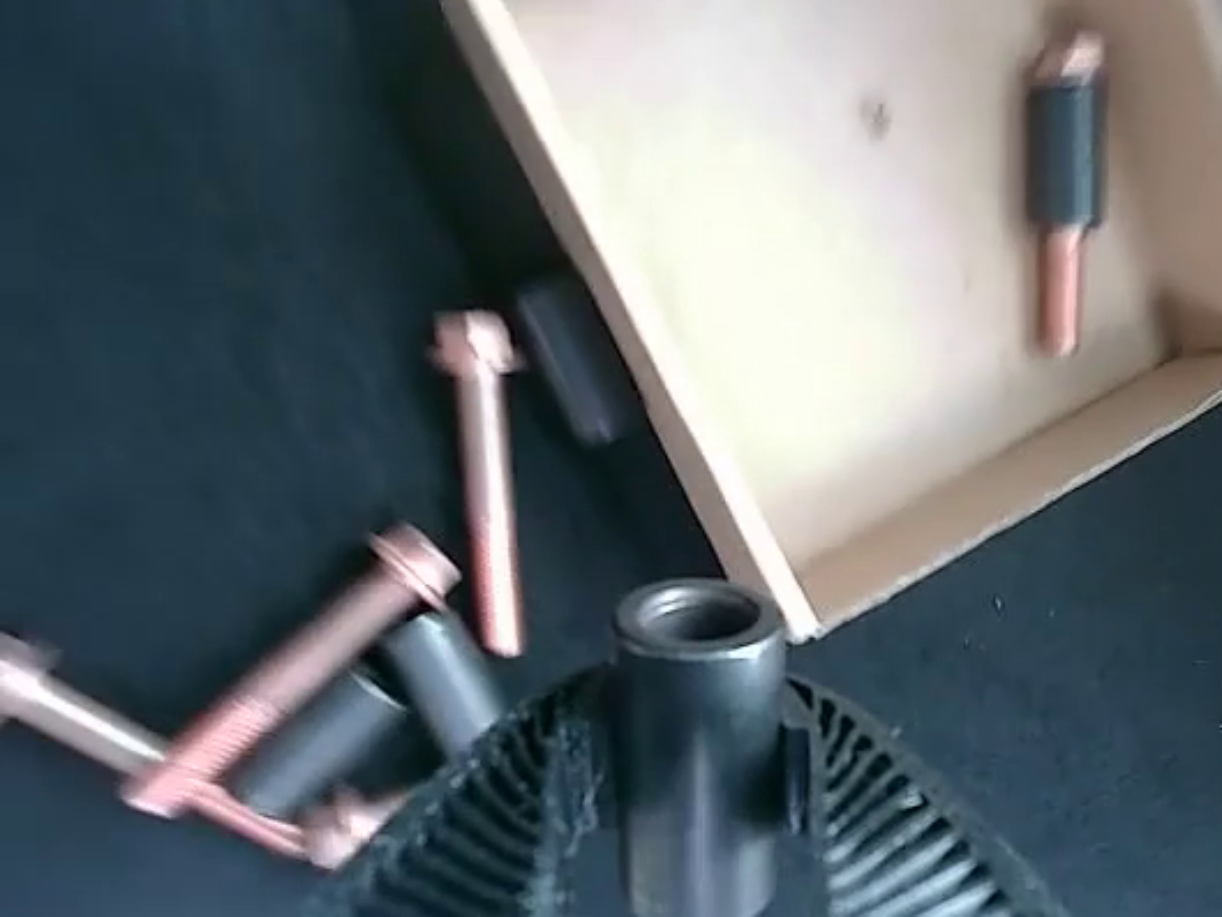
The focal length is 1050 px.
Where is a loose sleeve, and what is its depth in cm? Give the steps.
Location: (569, 359)
Edge pixels: (536, 283), (612, 441)
Size in the image = √((612 - 536)² + (441 - 283)²) = 175 px
Physical size ≈ 3.8 cm
Distance from the camera = focal length × physical size / size in the image = 1050 × 3.8 / 175 = 22.8 cm
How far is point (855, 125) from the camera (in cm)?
25.9
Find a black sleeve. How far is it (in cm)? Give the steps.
Location: (694, 802)
Edge pixels: (615, 756), (784, 756)
Size in the image = 784 - 615 = 169 px
Physical size ≈ 1.9 cm
Distance from the camera = focal length × physical size / size in the image = 1050 × 1.9 / 169 = 11.8 cm
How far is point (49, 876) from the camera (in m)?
0.226
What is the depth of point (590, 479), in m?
0.253
